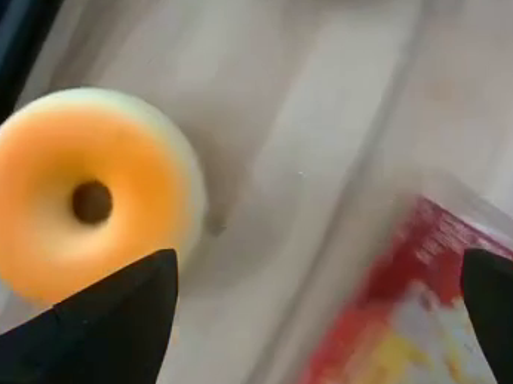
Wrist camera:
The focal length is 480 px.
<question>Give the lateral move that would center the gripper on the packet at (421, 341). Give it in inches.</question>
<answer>right 1.7 inches</answer>
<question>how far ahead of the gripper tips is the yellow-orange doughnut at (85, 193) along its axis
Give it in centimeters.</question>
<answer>7.1 centimeters</answer>
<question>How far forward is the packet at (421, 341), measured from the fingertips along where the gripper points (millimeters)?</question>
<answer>51 millimeters</answer>
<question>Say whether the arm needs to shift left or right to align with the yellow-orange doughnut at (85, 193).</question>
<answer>left</answer>
